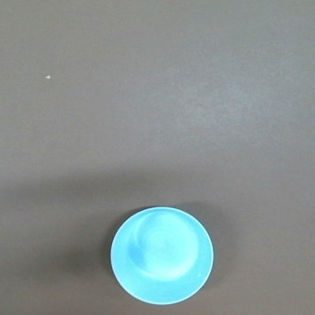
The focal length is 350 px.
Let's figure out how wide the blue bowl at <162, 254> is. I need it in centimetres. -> About 12.3 centimetres.
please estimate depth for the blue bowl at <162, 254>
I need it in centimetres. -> About 45.0 centimetres.
